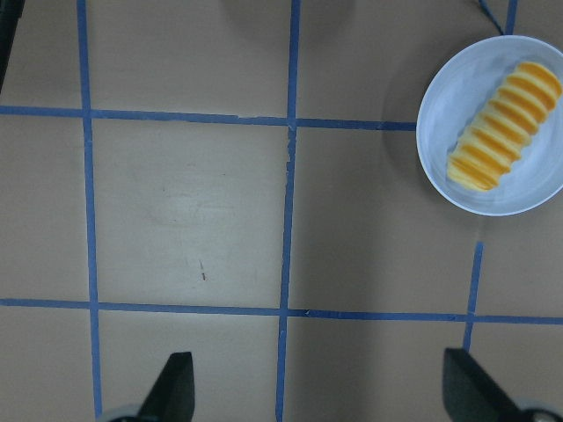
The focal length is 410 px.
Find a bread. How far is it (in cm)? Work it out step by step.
Pixel: (503, 126)
Opposite edges: (481, 110), (527, 146)
Apparent size = sqrt((527 - 481)^2 + (146 - 110)^2) = 58 px
Physical size ≈ 6.5 cm
Depth = focal length * physical size / apparent size = 410 * 6.5 / 58 = 45.9 cm
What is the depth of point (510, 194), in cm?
50.5
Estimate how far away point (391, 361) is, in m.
0.550
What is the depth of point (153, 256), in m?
0.517
